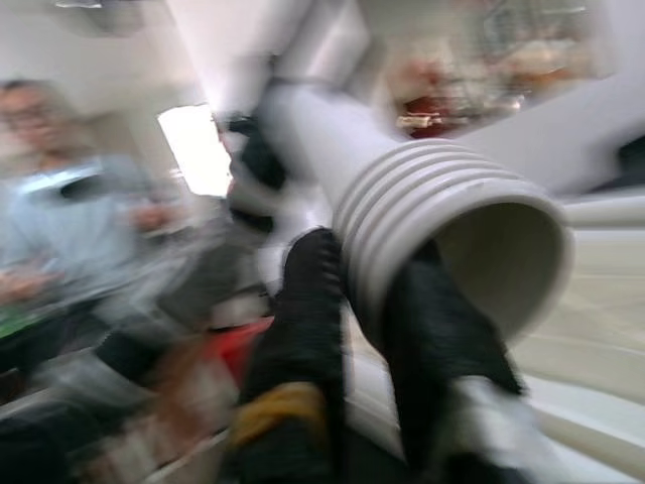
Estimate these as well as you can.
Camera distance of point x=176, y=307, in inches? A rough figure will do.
About 12 in from the camera.
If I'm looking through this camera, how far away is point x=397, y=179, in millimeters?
The camera is 80 mm from point x=397, y=179.
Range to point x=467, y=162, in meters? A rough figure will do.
0.08 m, roughly.
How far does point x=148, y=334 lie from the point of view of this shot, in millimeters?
That's 305 mm.
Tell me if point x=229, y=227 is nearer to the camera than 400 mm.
Yep
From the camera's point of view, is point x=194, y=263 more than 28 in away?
Nope
